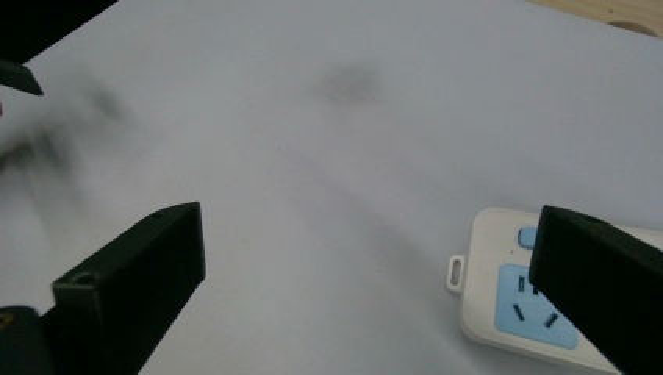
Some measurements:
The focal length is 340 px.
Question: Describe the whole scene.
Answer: A white power strip with a light blue socket panel lies on a plain pale surface at the lower right, partly hidden by a black gripper finger. Another black finger is at the lower left, and a dark object pokes in at the upper left corner. A bit of light wood-coloured surface shows at the upper right.

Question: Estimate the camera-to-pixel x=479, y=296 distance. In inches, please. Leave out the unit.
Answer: 6.7

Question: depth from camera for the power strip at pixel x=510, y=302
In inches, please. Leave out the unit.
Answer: 6.5

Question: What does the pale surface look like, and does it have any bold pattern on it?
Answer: It is a plain grey-white with no bold pattern, just some soft, blurry shadows.

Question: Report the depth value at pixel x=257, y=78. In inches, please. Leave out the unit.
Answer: 13.2

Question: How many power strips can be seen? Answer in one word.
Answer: One

